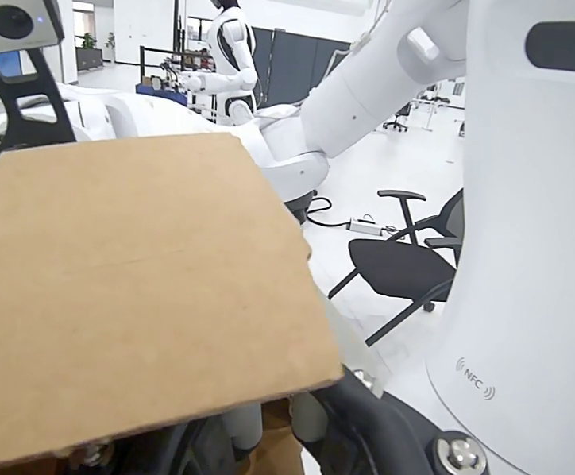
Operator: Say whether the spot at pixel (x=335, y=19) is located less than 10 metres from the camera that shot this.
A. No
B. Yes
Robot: B
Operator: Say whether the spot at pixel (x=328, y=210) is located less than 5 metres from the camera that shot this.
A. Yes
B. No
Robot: A
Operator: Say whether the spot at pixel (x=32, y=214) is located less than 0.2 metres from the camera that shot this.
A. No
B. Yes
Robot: B
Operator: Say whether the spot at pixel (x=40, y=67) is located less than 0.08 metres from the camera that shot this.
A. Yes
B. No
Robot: B
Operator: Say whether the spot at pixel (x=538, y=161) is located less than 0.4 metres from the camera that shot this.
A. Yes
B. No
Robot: A
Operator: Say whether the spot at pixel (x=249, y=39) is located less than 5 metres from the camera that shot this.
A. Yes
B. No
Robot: A
